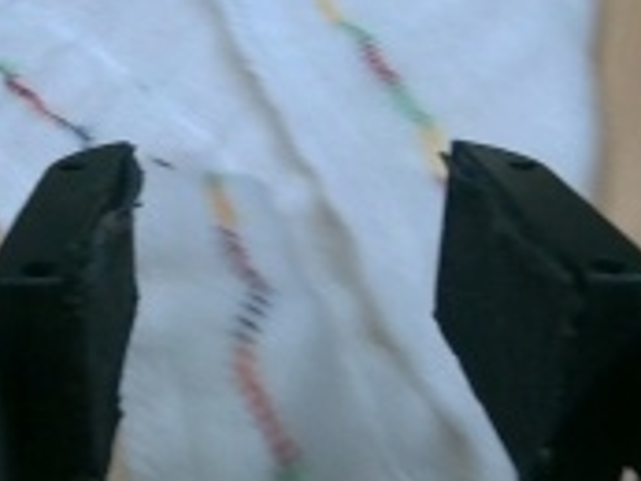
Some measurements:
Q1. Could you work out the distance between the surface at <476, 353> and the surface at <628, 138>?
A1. 12.0 cm

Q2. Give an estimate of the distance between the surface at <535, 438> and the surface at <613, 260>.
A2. 2.1 cm

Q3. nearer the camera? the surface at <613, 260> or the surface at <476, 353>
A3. the surface at <613, 260>

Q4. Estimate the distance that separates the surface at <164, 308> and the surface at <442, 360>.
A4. 6.1 cm

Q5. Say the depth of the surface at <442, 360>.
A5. 17.3 cm

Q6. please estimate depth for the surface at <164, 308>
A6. 17.7 cm

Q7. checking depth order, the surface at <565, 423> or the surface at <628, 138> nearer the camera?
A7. the surface at <565, 423>

